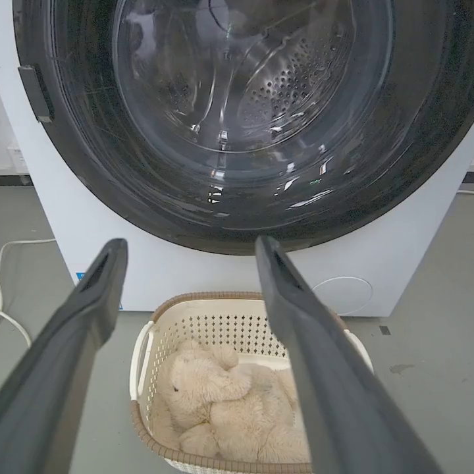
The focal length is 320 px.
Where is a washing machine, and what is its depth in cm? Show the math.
Position in the image: (227, 120)
Endpoints: (24, 158), (472, 158)
Size in pixels = 472 - 24 = 448 px
Real size: about 60.1 cm
Distance = focal length * real size / size in pixels = 320 * 60.1 / 448 = 42.9 cm
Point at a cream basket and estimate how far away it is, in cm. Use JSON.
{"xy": [216, 318], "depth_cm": 54.9}
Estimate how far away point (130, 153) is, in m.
0.42
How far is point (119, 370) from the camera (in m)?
0.60
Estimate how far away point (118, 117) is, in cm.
40.8
